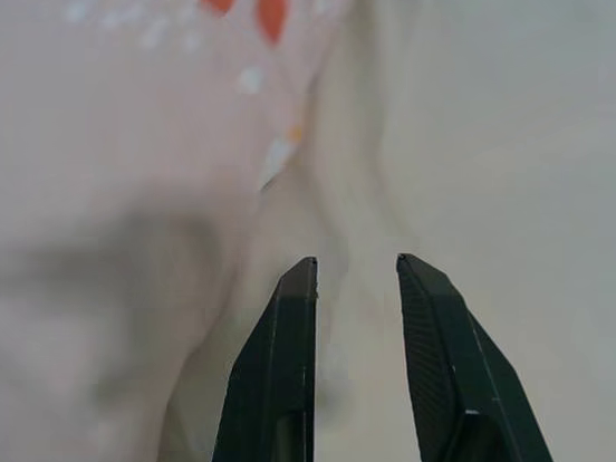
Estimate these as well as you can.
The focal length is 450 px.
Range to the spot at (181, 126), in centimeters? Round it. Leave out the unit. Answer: 17
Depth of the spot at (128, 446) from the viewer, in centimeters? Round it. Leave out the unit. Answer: 16
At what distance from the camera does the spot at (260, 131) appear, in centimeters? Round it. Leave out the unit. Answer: 20
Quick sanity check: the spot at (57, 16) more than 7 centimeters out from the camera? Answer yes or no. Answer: Yes.
